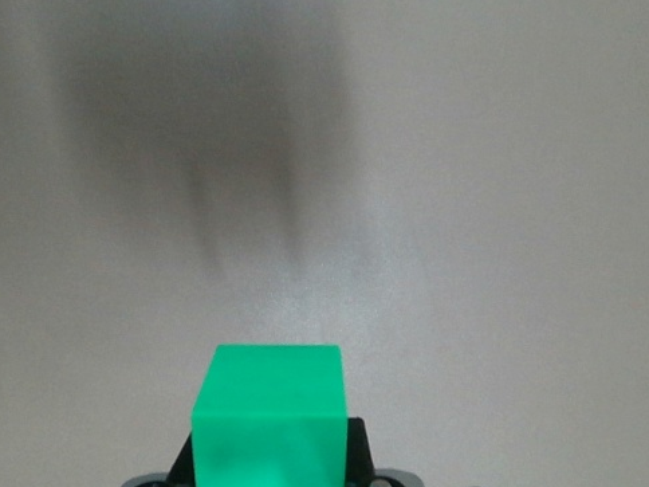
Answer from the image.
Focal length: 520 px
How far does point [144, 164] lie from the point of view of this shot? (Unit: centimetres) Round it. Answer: 27
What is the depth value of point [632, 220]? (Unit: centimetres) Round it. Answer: 29
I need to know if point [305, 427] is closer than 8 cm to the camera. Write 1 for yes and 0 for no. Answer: 0
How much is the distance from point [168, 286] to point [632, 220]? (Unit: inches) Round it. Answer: 10
